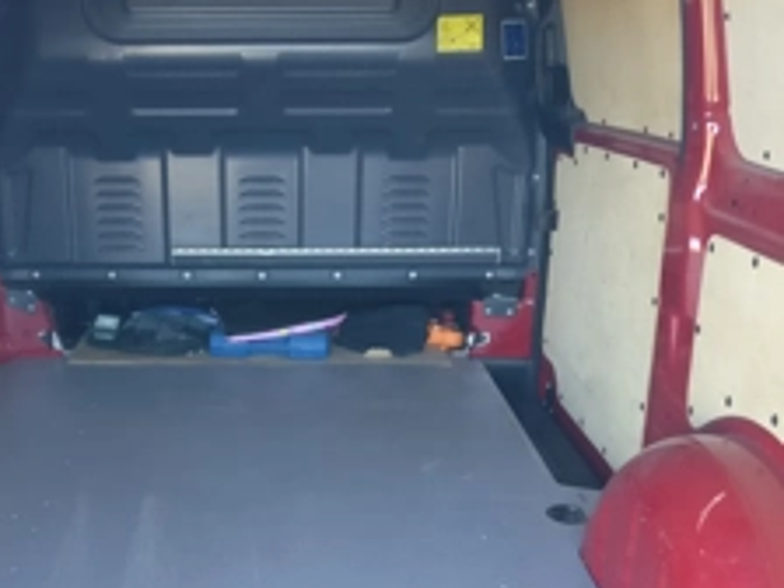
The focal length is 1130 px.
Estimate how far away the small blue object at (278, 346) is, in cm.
353.3
